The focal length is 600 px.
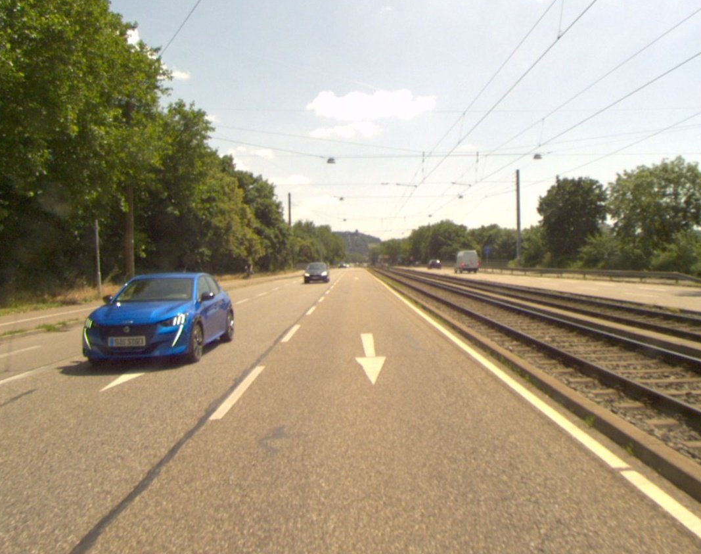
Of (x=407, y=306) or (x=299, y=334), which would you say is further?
(x=407, y=306)

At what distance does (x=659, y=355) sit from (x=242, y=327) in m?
9.94

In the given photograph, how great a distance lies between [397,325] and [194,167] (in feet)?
77.5

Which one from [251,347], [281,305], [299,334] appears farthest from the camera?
[281,305]

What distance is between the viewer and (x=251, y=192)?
221ft

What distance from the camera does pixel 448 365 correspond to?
9038 millimetres

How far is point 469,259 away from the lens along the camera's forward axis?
7019 centimetres

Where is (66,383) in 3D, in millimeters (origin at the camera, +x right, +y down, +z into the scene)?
(-4197, 1565, 8918)

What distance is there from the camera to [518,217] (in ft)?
246

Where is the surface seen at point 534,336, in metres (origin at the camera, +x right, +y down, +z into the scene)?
(3.87, 1.24, 12.57)

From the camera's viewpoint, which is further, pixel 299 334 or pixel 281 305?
pixel 281 305

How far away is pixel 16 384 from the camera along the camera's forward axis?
8.89 m

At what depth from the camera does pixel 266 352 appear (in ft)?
37.1

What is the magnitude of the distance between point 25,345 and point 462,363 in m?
10.5

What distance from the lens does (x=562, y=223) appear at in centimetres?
6460

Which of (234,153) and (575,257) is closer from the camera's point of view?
(575,257)

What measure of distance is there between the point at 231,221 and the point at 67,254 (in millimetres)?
20339

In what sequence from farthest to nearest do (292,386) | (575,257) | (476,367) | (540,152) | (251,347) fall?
(575,257)
(540,152)
(251,347)
(476,367)
(292,386)

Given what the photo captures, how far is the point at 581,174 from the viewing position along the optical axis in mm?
63273

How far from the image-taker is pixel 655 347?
10.3 metres

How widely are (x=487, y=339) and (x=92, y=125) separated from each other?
18271mm

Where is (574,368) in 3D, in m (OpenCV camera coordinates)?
(3.18, 1.29, 8.50)

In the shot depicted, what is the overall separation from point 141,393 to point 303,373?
232 centimetres
